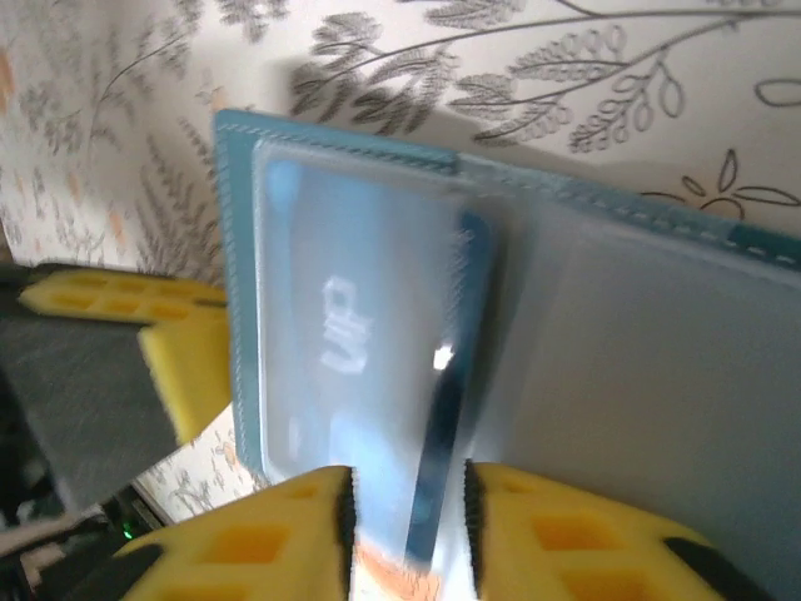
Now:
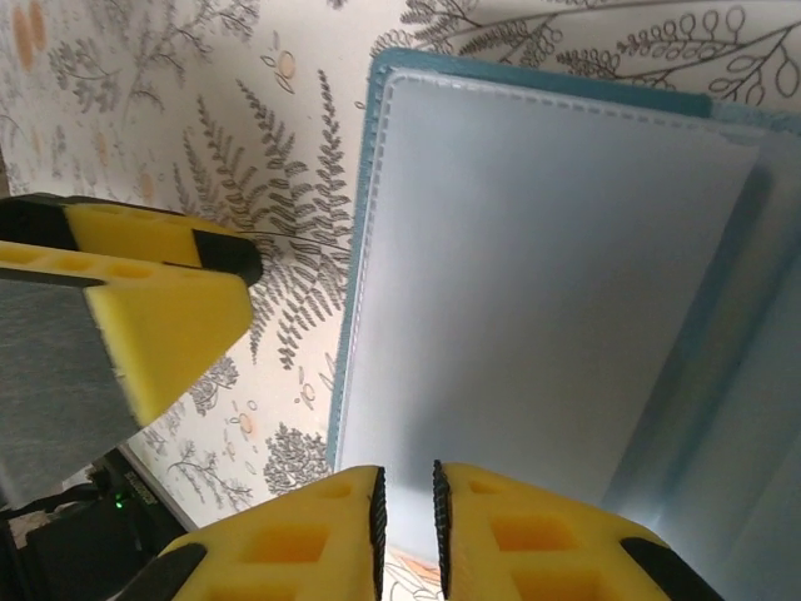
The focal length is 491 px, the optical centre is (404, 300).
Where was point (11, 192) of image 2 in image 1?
[6, 233]
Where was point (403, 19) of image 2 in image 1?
[312, 52]
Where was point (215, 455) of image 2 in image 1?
[207, 484]
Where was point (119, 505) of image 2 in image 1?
[127, 534]
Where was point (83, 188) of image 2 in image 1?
[64, 227]
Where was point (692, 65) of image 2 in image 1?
[581, 87]
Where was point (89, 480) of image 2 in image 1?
[102, 511]
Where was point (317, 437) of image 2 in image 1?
hidden
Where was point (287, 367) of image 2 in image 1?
hidden
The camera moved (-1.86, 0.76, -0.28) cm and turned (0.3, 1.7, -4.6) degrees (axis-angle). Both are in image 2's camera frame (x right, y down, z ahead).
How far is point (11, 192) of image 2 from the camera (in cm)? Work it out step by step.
Same point in image 1: (6, 233)
Lens distortion: small
Without the rotation = (6, 233) rotated by (-0.3, -1.7, 4.6) degrees = (-12, 201)
Shift in x = -12 - 11 = -23 px
Pixels from centre = -12 - 404 = -416 px
Depth = (focal length * move right - pixels from centre * move ahead) / shift = (491 * (-1.86) - (-416) * (-0.28)) / (-23) = (-913.26 - 116.48) / (-23) = -1029.74 / (-23) = 44.8 cm
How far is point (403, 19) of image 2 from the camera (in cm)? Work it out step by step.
Same point in image 1: (312, 52)
Lens distortion: small
Without the rotation = (312, 52) rotated by (-0.3, -1.7, 4.6) degrees = (317, 47)
Shift in x = 317 - 403 = -86 px
Pixels from centre = 317 - 404 = -87 px
Depth = (focal length * move right - pixels from centre * move ahead) / shift = (491 * (-1.86) - (-87) * (-0.28)) / (-86) = (-913.26 - 24.36) / (-86) = -937.62 / (-86) = 10.9 cm
